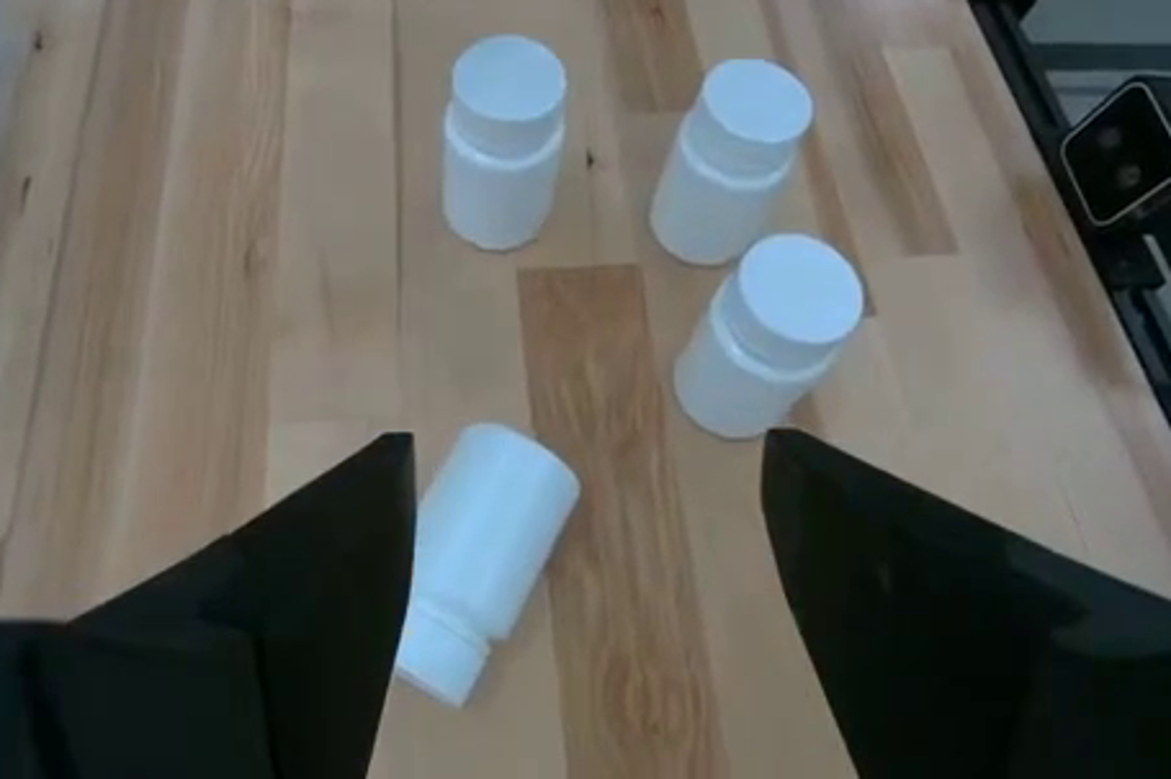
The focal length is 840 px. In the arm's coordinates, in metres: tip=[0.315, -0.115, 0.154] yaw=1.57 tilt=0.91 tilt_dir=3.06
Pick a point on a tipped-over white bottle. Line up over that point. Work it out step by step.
Tipped-over white bottle: pixel (472, 548)
Spot straight below the gripper: (503, 672)
Gap right in the picture: about -0.011 m
Gap up in the picture: about 0.025 m
Picture right, in the arm's axes = (cos(yaw), sin(yaw)) = (cos(1.57), sin(1.57)) = (0.001, 1.000)
Picture up, in the arm's axes = (-sin(yaw), cos(yaw)) = (-1.000, 0.001)
Move = gap right * picture right + gap up * picture up = -0.011 * (0.001, 1.000) + 0.025 * (-1.000, 0.001) = (-0.025, -0.011) m
Target = tip + move = (0.315, -0.115) + (-0.025, -0.011) = (0.290, -0.126) m
Distance to move = sqrt((-0.025)^2 + (-0.011)^2) = 0.027 m
Lined up to begin with (within 0.02 m)? 0.027 >= 0.02, so no
